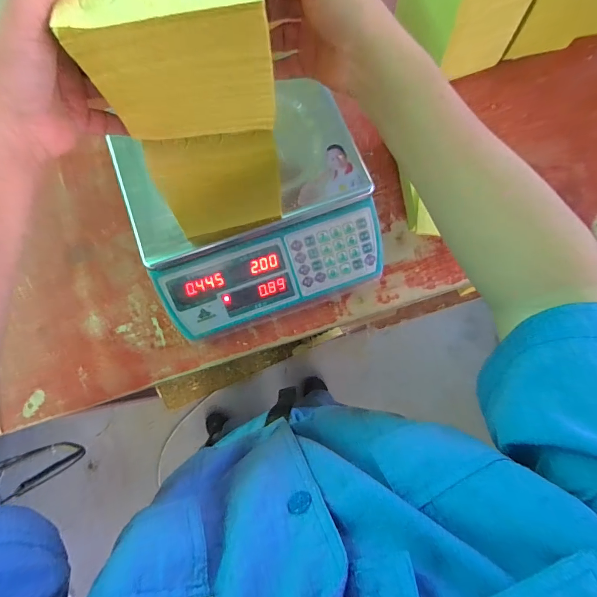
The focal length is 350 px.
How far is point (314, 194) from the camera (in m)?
0.407
